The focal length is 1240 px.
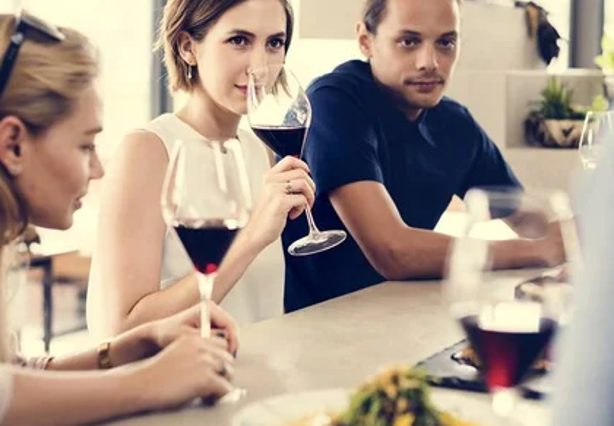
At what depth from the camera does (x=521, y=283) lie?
1087mm

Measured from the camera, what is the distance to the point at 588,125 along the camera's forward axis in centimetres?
245

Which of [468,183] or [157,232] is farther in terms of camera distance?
[468,183]

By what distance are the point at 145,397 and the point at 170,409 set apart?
1.9 inches

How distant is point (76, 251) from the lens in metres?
5.40

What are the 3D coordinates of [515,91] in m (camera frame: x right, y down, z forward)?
(0.88, -0.51, 5.21)

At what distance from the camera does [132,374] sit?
138 cm

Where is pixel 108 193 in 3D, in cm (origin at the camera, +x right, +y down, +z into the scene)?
(-35, -3, 222)

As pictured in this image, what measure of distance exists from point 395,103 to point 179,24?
76 centimetres

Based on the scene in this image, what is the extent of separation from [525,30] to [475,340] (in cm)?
487

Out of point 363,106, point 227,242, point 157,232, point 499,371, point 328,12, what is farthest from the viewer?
point 328,12

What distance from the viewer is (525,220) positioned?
1.03 m

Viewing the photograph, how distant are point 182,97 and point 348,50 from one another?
246 centimetres

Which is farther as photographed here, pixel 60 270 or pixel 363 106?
pixel 60 270

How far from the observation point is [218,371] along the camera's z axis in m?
1.46

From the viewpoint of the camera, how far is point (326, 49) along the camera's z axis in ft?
16.5

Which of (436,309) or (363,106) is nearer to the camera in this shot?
(436,309)

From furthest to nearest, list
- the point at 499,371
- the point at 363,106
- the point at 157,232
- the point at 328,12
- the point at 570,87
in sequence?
the point at 570,87 > the point at 328,12 > the point at 363,106 > the point at 157,232 > the point at 499,371

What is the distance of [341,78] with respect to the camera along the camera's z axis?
3003 millimetres

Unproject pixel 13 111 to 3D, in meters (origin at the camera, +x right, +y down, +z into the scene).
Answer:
(-0.36, -0.12, 1.52)

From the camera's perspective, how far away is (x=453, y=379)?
1548mm

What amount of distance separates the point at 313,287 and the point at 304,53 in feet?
7.67

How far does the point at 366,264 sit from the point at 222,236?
4.73 ft
